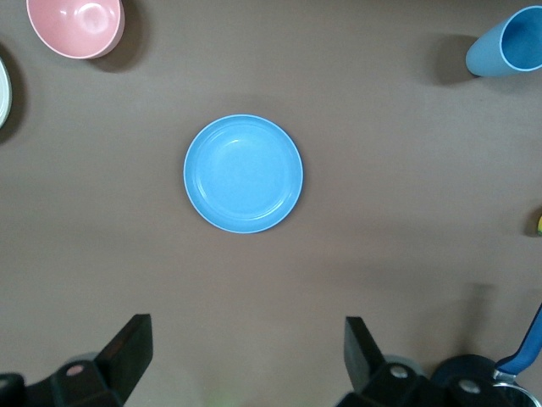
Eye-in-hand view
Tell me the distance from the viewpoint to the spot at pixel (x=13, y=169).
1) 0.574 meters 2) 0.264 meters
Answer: 1
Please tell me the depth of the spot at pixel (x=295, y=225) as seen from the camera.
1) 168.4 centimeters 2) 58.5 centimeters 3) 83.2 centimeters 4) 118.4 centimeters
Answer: 2
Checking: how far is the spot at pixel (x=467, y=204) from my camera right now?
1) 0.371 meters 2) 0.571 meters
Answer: 2
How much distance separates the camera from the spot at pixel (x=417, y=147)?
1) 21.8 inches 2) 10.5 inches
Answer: 1
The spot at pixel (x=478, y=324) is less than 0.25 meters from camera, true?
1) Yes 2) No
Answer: 2
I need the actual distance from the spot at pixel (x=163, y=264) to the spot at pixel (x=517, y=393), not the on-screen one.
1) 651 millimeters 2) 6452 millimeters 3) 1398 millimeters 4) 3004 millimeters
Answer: 1
